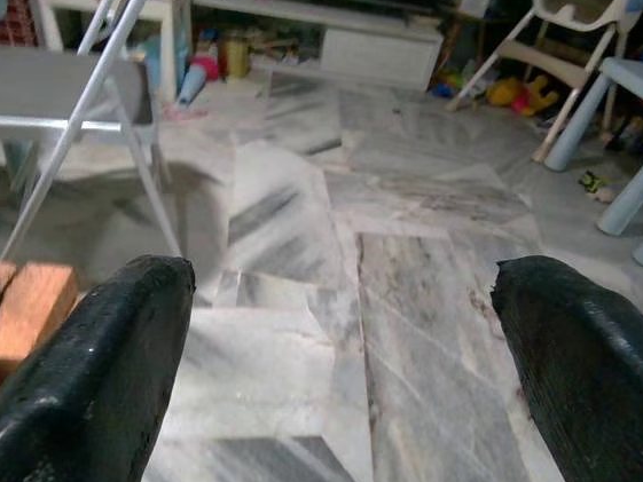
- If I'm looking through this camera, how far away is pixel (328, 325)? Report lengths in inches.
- It's 42.0 inches away.
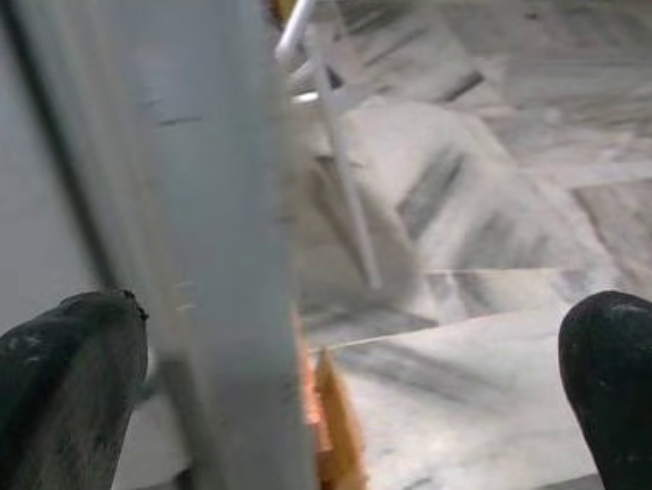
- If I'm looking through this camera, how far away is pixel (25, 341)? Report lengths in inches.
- It's 3.0 inches away.
